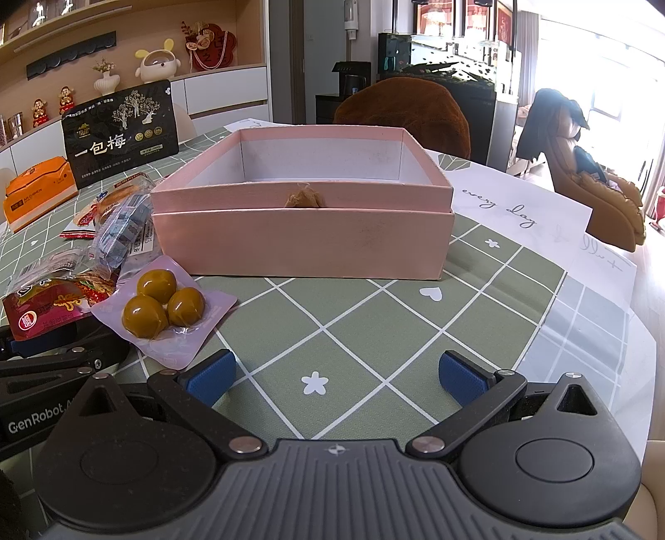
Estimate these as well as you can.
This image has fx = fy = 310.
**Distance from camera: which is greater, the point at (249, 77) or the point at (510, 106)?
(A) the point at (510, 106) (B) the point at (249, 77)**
(A)

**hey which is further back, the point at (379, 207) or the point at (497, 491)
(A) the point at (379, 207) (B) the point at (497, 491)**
(A)

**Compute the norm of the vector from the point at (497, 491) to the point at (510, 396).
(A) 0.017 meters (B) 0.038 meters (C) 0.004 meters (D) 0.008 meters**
(B)

